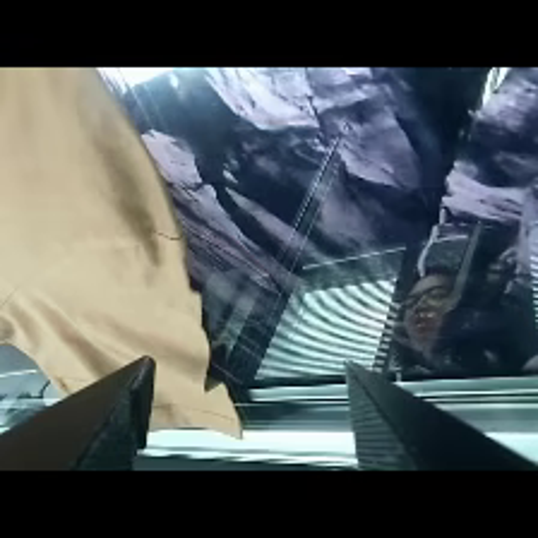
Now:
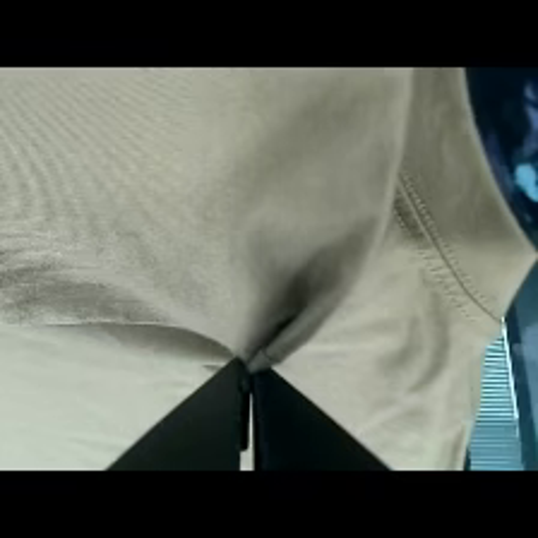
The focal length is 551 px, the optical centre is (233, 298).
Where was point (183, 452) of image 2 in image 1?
on the gripper
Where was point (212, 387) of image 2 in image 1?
on the gripper
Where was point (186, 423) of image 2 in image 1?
on the gripper
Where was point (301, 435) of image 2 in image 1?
on the gripper
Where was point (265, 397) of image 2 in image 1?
on the gripper
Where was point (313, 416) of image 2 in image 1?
on the gripper
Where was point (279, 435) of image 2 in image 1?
on the gripper
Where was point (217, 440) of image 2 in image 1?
on the gripper
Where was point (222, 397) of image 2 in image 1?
on the gripper
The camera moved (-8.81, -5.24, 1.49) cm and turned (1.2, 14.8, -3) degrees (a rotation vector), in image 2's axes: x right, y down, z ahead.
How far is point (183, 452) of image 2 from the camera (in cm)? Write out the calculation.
In image 1: it moves with the camera, so can't triangulate
Estimated depth ≈ 12.7 cm
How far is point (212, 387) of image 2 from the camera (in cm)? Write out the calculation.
In image 1: it moves with the camera, so can't triangulate
Estimated depth ≈ 16.2 cm
